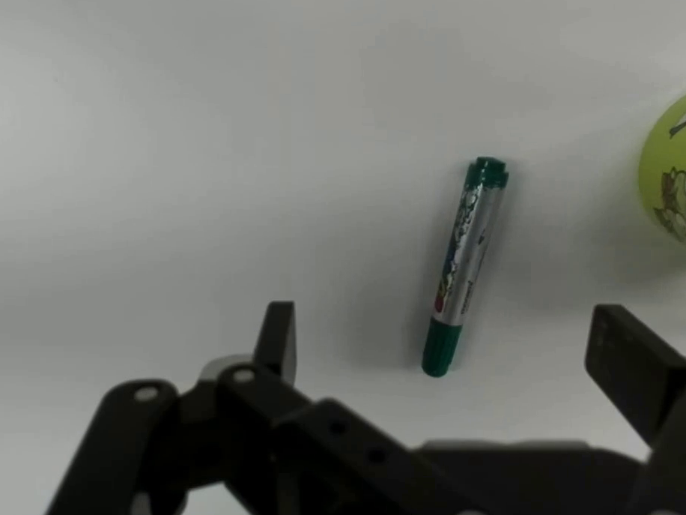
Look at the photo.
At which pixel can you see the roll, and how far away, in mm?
not in view

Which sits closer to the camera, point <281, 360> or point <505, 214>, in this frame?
point <281, 360>

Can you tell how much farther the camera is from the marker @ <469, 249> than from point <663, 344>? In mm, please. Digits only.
144

